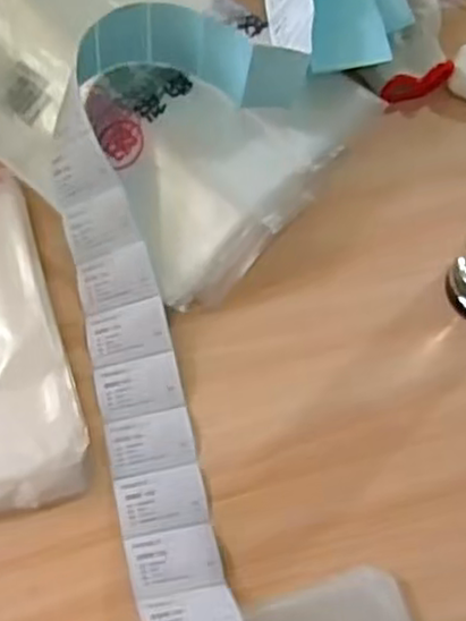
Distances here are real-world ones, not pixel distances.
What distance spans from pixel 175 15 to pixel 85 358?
258mm

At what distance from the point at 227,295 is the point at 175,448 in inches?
4.67

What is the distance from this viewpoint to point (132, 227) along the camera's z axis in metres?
0.565

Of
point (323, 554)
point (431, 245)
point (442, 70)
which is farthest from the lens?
point (442, 70)

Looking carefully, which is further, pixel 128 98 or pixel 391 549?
pixel 128 98

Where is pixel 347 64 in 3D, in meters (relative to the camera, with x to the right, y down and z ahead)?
(0.085, -0.182, 0.586)

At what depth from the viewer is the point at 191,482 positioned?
0.518m

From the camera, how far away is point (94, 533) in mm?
501

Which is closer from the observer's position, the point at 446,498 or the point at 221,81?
the point at 446,498

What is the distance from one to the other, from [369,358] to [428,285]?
0.238 ft

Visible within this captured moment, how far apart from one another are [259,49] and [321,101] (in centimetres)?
6.8

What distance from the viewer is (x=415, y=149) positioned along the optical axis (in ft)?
2.060

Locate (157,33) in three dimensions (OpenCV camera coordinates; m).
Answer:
(-0.056, -0.204, 0.587)

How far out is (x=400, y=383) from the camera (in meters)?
0.558

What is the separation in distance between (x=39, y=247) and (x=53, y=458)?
164 millimetres

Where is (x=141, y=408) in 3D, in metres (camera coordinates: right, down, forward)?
(-0.065, 0.070, 0.539)

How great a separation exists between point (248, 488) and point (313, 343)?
11.6 cm

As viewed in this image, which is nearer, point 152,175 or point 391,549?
point 391,549

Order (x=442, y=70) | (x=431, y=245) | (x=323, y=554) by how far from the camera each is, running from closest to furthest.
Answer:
(x=323, y=554) → (x=431, y=245) → (x=442, y=70)

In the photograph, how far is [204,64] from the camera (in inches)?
23.58

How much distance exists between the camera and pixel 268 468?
529 mm

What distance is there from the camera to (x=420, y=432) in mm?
548

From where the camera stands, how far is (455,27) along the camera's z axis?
689mm
